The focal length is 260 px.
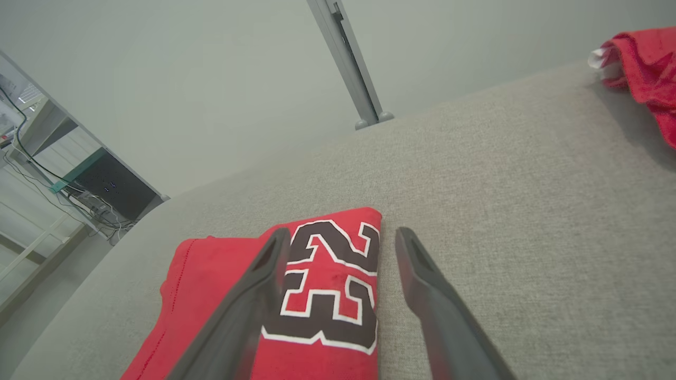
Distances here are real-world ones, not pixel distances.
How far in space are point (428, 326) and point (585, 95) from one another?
27.8 centimetres

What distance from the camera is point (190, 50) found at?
2.198ft

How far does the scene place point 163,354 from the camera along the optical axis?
19.1 cm

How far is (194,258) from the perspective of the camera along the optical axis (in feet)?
0.784

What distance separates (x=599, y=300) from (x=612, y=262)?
24 mm

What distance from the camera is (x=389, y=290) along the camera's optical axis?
170mm

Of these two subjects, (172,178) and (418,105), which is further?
(172,178)

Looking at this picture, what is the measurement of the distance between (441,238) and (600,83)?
0.220 m

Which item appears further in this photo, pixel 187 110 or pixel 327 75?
pixel 187 110

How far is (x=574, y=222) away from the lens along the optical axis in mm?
148

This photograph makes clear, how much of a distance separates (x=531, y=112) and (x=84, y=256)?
8.708 ft

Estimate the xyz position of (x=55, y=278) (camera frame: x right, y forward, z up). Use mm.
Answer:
(-2091, 1843, -512)

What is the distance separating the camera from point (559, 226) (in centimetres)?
15.0

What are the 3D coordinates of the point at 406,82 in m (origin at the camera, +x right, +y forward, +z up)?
(0.164, 0.621, 0.305)

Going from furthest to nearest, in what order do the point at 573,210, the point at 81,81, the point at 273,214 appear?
1. the point at 81,81
2. the point at 273,214
3. the point at 573,210

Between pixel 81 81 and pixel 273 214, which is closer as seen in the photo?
pixel 273 214

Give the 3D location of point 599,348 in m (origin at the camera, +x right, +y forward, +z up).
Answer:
(0.115, 0.108, -0.061)

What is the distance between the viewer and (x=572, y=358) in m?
0.110

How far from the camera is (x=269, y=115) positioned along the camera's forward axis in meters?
0.759

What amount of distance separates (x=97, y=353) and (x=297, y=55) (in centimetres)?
66.7

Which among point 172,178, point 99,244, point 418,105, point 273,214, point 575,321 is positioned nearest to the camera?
point 575,321

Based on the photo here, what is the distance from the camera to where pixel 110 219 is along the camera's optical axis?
1.776m

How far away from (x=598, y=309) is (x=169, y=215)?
0.589 metres
